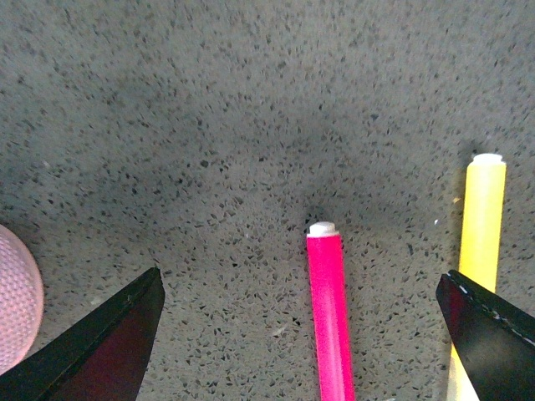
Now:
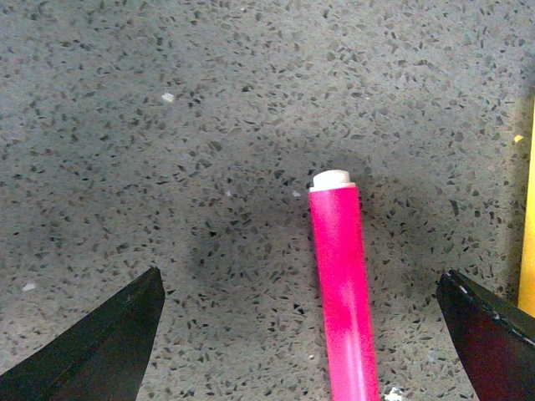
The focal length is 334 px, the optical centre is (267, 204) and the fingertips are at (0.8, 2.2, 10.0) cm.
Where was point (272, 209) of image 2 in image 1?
[279, 247]
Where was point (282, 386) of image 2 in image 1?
[282, 379]
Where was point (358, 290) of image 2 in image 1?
[339, 308]
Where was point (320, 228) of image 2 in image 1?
[314, 263]
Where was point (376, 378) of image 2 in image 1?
[352, 373]
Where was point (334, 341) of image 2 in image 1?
[322, 345]
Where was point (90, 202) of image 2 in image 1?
[145, 239]
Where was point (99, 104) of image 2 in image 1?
[153, 167]
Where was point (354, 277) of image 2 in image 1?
[337, 298]
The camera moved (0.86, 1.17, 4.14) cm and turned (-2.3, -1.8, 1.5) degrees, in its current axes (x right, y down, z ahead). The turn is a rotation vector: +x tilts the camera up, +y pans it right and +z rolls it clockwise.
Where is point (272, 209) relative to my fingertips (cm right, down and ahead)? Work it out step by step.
In image 1: (279, 247)
Lens distortion: small
Without the rotation = (279, 247) rotated by (2.3, 1.8, -1.5) degrees = (290, 233)
Shift in y = 233 - 209 = 24 px
Pixels from centre = 233 - 204 = 29 px
Depth = (focal length * move down - pixels from centre * move ahead) / shift = (334 * 1.17 - 29 * 4.14) / 24 = (390.78 - 120.06) / 24 = 270.72 / 24 = 11.3 cm
Right of the camera = (x - centre x) * depth / focal length = (272 - 267) * 11.3 / 334 = 0.2 cm
Down from the camera = (y - centre y) * depth / focal length = (209 - 204) * 11.3 / 334 = 0.2 cm
Offset = (right, down, depth) - fingertips = (0.2, 0.2, 11.3) - (0.8, 2.2, 10.0) = (-0.6, -2.0, 1.3) cm
Between the fingers? no
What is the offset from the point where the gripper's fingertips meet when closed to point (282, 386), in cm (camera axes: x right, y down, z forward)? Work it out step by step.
In image 1: (282, 379)
Lens distortion: small
Without the rotation = (282, 379) rotated by (2.3, 1.8, -1.5) degrees = (296, 362)
Shift in y = 362 - 386 = -24 px
Pixels from centre = 362 - 204 = 158 px
Depth = (focal length * move down - pixels from centre * move ahead) / shift = (334 * 1.17 - 158 * 4.14) / (-24) = (390.78 - 654.12) / (-24) = -263.34 / (-24) = 11.0 cm
Right of the camera = (x - centre x) * depth / focal length = (282 - 267) * 11.0 / 334 = 0.5 cm
Down from the camera = (y - centre y) * depth / focal length = (386 - 204) * 11.0 / 334 = 6.0 cm
Offset = (right, down, depth) - fingertips = (0.5, 6.0, 11.0) - (0.8, 2.2, 10.0) = (-0.3, 3.8, 1.0) cm
Between the fingers? no
